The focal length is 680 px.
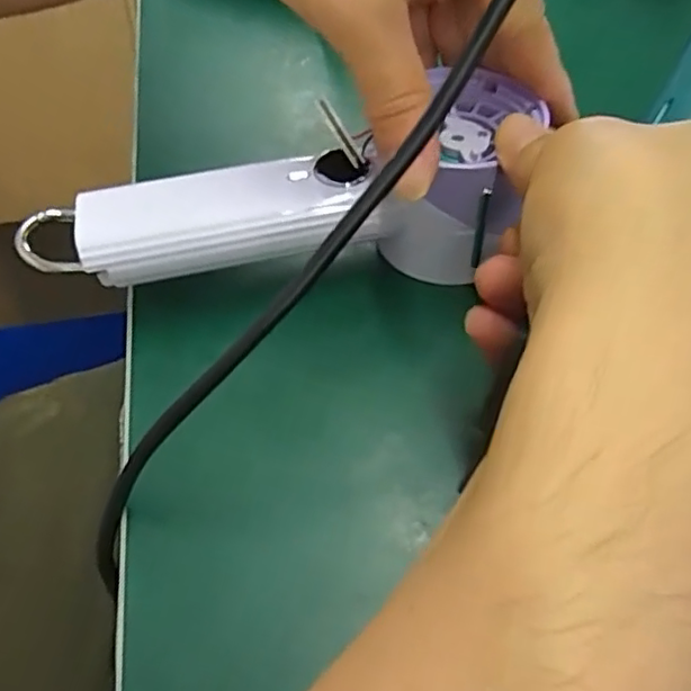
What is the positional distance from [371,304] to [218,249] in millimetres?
65

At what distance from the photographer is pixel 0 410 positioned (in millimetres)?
422

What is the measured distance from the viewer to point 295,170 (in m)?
0.254

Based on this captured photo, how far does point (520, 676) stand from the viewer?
3.43 inches

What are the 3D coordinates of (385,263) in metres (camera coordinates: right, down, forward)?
(0.017, -0.034, 0.283)

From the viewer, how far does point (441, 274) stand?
0.892ft

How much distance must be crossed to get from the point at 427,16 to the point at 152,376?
0.176m

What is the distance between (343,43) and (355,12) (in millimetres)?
12

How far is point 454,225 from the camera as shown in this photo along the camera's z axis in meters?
0.249

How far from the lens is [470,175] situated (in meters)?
0.232

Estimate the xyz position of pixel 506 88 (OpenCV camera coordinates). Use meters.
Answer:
(0.062, -0.099, 0.263)

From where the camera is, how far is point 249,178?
0.845ft

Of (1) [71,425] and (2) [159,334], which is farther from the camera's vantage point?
(1) [71,425]

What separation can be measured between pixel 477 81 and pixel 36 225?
178 millimetres

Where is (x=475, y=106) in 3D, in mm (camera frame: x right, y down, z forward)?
(51, -93, 266)

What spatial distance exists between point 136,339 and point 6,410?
0.677 ft

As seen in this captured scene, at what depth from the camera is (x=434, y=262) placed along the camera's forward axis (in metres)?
0.268

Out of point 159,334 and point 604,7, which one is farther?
point 604,7

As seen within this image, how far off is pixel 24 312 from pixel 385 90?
0.754 metres

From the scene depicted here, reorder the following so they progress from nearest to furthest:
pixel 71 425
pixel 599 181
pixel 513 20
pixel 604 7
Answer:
1. pixel 599 181
2. pixel 513 20
3. pixel 71 425
4. pixel 604 7

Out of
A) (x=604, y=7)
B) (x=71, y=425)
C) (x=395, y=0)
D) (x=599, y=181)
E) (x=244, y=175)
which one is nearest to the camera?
(x=599, y=181)

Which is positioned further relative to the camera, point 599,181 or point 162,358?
point 162,358

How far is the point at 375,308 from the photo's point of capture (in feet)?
0.893
